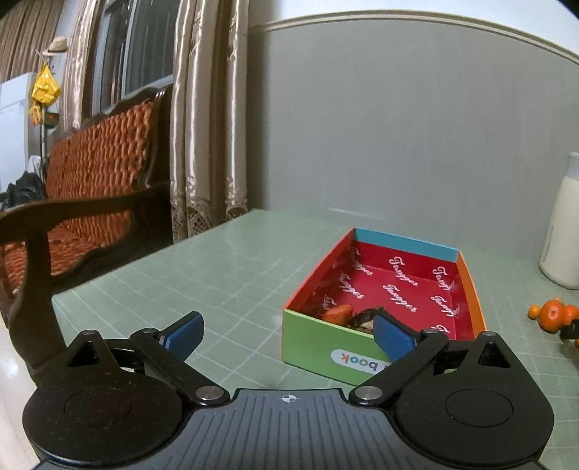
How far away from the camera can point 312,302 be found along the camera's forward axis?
0.269m

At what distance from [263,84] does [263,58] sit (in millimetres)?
88

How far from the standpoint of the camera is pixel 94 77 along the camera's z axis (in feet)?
4.015

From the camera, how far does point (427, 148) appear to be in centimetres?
52.5

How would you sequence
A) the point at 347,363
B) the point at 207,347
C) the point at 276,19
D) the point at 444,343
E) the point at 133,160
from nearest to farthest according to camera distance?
the point at 444,343
the point at 347,363
the point at 207,347
the point at 276,19
the point at 133,160

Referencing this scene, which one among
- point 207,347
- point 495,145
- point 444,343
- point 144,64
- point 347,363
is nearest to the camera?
point 444,343

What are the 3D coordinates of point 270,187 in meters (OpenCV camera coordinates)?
(-0.052, -0.177, 0.756)

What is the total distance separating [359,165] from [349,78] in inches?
8.79

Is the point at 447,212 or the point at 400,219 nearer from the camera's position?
the point at 447,212

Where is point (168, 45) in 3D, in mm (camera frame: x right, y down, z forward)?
(-649, -1107, 1042)

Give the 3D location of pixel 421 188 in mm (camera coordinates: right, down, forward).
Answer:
(306, -140, 561)

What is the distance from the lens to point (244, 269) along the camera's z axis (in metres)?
0.393

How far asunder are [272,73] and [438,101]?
44.3cm

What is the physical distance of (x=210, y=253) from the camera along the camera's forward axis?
1.438 ft

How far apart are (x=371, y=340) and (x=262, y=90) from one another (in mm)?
725

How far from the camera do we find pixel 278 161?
2.351ft

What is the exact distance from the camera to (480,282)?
1.213ft

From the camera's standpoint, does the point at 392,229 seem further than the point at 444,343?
Yes

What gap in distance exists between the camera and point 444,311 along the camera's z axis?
11.72 inches

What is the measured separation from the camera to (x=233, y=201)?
2.374ft

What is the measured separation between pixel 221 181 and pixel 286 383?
0.629 metres

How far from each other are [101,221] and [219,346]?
898mm

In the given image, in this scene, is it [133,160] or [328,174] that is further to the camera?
[133,160]
